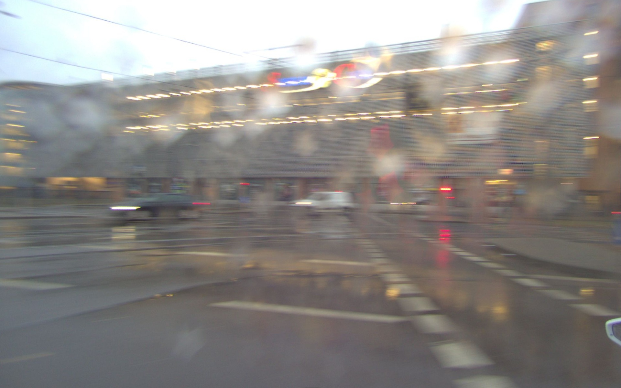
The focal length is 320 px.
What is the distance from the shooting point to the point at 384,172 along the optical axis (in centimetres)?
4504

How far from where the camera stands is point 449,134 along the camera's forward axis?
44.1 meters

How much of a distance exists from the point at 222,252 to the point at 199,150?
36.2 metres

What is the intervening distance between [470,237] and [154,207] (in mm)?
15156

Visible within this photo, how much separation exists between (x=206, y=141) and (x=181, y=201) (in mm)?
41245

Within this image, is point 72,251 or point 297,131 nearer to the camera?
point 72,251

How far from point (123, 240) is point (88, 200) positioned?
35.2m

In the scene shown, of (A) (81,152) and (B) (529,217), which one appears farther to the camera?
(A) (81,152)

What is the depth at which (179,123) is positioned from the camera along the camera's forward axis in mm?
67506

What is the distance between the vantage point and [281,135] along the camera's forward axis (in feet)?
170

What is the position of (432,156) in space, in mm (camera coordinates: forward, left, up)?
(44829, -16804, 5471)

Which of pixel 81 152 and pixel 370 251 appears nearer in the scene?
pixel 370 251

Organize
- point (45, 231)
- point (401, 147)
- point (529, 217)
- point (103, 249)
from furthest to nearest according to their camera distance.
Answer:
point (401, 147), point (529, 217), point (45, 231), point (103, 249)

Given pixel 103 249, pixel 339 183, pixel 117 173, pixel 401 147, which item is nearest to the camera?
pixel 103 249

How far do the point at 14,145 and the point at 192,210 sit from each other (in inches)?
3197

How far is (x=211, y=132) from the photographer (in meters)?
56.4

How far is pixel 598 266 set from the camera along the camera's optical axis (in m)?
6.77

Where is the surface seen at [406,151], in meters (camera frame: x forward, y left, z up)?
(46.15, -13.50, 6.21)

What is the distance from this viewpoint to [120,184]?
207 feet

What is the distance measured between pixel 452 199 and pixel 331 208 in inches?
1126

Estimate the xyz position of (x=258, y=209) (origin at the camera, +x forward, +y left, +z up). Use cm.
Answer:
(2692, 455, -102)

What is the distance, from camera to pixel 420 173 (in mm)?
45357

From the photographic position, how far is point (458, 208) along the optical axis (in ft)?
146
